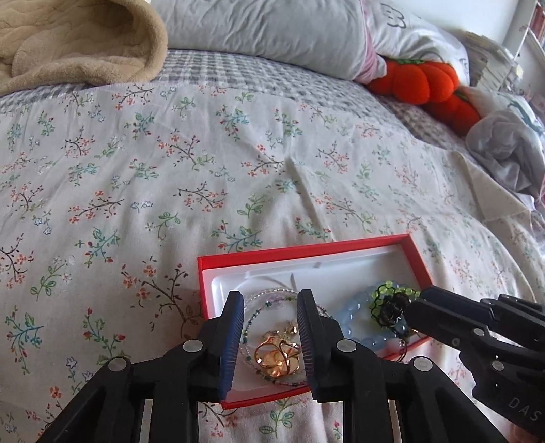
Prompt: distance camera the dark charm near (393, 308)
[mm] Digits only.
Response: 162

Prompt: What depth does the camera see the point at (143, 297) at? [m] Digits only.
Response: 0.173

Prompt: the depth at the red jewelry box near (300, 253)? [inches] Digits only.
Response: 6.9

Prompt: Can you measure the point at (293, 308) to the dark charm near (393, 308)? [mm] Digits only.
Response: 74

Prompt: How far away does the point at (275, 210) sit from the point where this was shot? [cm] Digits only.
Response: 26.2

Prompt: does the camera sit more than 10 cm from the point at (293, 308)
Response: yes

